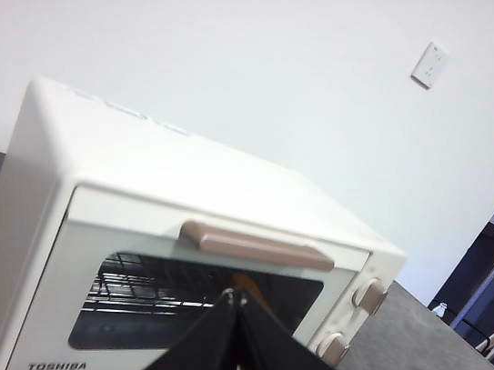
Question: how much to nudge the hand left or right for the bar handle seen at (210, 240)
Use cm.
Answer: Left 1.8 centimeters

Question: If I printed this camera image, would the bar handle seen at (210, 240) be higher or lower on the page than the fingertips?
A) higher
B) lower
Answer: A

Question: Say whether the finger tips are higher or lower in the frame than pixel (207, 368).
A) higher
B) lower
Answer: A

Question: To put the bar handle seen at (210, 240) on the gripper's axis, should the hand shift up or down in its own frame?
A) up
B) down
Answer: B

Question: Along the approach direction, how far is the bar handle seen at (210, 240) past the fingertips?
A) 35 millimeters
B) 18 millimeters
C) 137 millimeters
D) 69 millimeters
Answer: C

